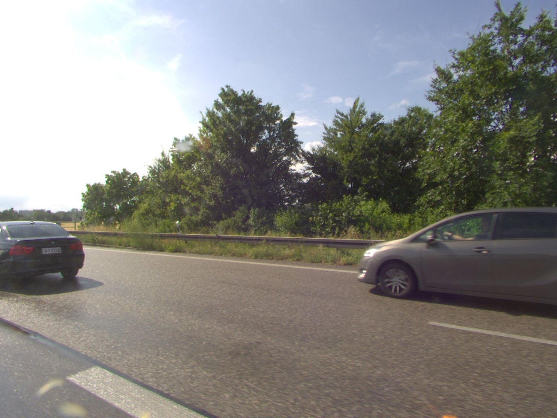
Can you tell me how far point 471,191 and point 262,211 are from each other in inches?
369

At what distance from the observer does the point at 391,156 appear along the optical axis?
17437mm

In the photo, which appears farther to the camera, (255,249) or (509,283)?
(255,249)

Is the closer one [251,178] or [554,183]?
[554,183]

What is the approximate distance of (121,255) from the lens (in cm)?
1389

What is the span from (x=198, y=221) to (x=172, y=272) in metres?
10.7

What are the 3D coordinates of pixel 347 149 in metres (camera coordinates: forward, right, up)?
(17.96, 3.57, 2.94)

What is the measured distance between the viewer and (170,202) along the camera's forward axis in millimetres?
24207

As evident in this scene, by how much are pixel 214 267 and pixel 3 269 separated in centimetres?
509

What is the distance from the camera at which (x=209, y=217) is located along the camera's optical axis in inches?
805

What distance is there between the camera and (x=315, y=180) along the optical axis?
66.4ft

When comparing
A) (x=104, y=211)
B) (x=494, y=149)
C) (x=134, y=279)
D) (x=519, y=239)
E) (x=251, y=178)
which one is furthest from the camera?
(x=104, y=211)

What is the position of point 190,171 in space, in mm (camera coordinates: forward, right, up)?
(21018, -5474, 2240)

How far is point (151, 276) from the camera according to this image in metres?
8.56

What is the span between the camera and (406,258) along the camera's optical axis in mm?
6199

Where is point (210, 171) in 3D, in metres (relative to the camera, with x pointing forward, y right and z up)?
(21.14, -4.28, 2.22)

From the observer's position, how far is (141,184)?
35.7 metres

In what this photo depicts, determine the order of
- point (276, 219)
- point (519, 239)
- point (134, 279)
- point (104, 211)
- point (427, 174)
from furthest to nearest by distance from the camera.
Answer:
point (104, 211), point (276, 219), point (427, 174), point (134, 279), point (519, 239)

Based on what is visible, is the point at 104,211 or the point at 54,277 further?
the point at 104,211

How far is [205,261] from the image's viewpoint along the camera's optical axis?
39.0 ft

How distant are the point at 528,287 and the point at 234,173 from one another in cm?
1537

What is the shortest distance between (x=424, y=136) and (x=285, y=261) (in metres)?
12.7

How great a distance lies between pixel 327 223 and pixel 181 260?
6440mm
